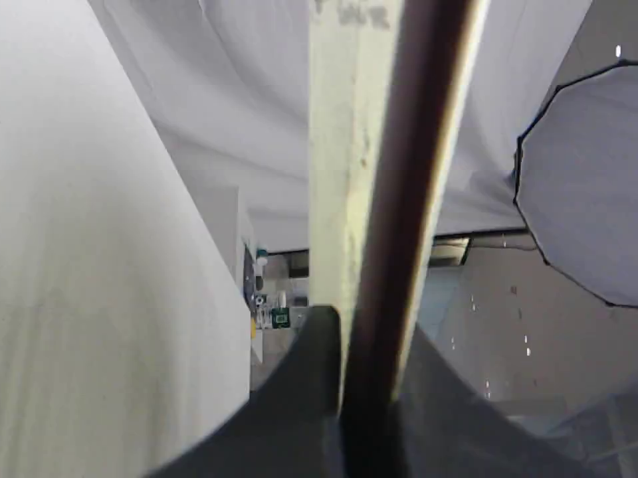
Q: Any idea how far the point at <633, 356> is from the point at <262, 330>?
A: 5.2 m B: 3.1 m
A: B
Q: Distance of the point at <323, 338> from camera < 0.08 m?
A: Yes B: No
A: B
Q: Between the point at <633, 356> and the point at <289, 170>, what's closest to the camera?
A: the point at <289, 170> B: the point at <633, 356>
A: A
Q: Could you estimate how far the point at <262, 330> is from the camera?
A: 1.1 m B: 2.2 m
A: B
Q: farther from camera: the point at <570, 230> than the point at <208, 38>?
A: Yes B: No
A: A
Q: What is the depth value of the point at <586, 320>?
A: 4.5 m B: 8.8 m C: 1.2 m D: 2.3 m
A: A
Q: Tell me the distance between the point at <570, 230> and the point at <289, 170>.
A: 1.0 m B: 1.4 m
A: A
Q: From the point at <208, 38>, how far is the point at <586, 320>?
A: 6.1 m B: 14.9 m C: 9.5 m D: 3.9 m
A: D
